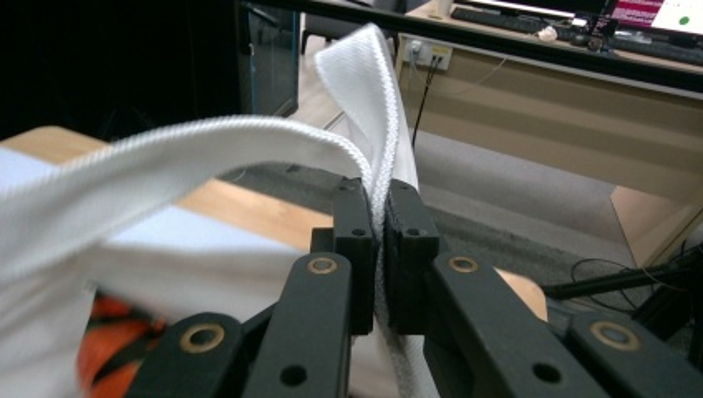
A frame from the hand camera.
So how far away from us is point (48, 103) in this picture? approximately 121.4 centimeters
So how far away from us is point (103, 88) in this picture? approximately 137.0 centimeters
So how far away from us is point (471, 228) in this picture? approximately 158.6 centimeters
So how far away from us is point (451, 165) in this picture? approximately 200.5 centimeters
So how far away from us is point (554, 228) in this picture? approximately 165.3 centimeters
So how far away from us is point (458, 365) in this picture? approximately 6.5 centimeters
